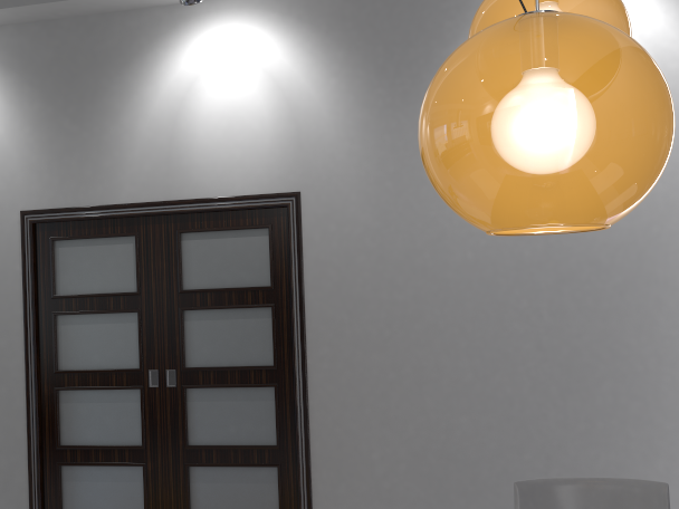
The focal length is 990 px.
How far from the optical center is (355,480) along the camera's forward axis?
17.7 feet

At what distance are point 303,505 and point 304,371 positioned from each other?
2.44 ft

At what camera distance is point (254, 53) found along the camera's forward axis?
5.64 m

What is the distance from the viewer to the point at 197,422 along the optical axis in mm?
5679

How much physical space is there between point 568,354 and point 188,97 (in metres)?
2.57

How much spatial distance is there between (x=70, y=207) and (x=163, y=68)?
99 centimetres

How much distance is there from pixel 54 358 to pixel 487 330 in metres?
2.58

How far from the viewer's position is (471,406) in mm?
5279

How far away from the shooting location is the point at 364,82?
5.48 metres

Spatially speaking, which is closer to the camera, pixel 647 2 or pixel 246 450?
pixel 647 2

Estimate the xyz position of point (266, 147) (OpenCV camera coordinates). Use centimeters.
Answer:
(-41, -60, 560)

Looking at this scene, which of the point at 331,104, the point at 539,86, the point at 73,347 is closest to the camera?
the point at 539,86

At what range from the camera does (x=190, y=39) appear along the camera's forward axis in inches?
226

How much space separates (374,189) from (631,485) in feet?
8.30

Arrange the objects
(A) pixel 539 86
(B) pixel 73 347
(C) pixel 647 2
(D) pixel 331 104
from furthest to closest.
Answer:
(B) pixel 73 347, (D) pixel 331 104, (C) pixel 647 2, (A) pixel 539 86

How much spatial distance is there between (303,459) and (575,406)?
150 cm

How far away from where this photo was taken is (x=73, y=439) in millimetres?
5860

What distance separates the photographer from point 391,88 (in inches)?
214

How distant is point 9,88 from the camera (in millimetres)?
6002

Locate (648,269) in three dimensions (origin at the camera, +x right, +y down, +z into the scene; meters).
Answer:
(1.58, 0.08, 5.10)

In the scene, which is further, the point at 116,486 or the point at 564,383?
the point at 116,486

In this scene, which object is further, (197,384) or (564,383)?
(197,384)

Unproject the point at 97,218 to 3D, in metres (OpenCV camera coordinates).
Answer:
(-1.43, -0.21, 5.82)
